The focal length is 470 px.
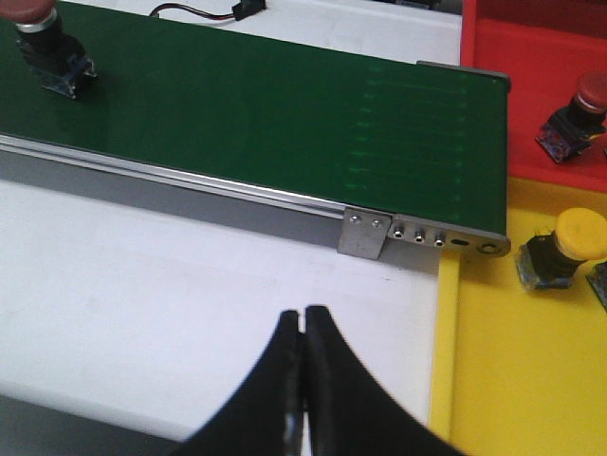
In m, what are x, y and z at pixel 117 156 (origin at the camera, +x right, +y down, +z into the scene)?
(-0.132, -0.044, 0.339)

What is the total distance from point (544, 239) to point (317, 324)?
297 mm

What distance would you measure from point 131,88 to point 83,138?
56 mm

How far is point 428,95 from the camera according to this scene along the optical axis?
0.376 meters

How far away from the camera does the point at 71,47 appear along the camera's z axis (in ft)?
1.113

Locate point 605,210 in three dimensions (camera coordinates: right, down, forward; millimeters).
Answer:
(251, -6, 388)

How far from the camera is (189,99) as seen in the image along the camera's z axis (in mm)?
368

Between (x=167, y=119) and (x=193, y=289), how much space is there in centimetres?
13.2

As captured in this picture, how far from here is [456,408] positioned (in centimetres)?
32.2

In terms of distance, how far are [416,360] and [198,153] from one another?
21.9 centimetres

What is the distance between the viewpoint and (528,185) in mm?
388

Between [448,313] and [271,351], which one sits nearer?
[271,351]

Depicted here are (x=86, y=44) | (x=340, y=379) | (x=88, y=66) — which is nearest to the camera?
(x=340, y=379)

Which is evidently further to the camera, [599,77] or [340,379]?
[599,77]

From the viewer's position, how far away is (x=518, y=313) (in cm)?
35.9

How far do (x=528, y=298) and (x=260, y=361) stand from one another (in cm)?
33.5

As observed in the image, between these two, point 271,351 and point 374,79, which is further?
point 374,79

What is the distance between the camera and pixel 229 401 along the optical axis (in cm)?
7.6

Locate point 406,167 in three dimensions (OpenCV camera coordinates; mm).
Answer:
(77, -36, 341)

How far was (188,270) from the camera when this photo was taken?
373mm

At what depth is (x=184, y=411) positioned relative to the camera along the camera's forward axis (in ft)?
1.051

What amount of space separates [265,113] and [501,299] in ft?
0.764

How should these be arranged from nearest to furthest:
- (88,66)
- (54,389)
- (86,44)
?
(54,389), (88,66), (86,44)
